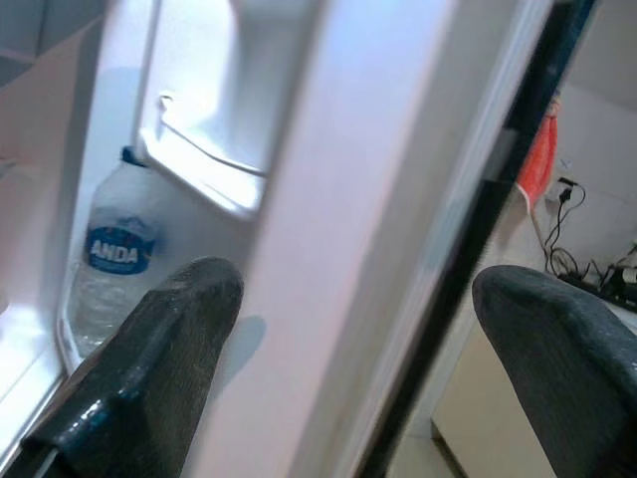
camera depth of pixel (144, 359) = 6.0 centimetres.
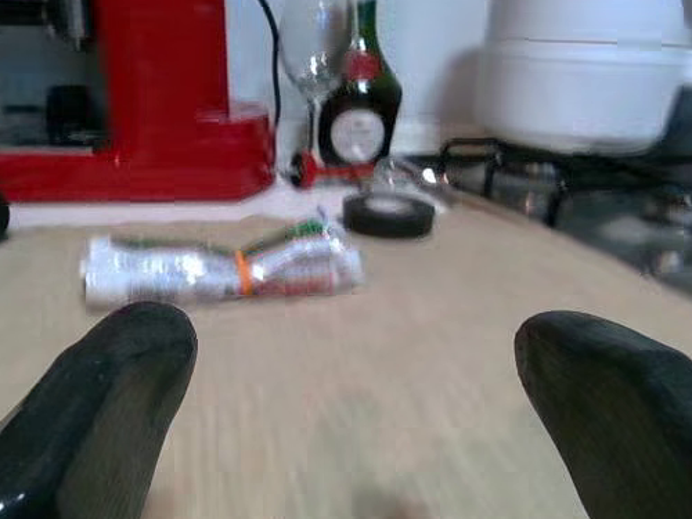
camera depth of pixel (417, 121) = 67.2 centimetres.
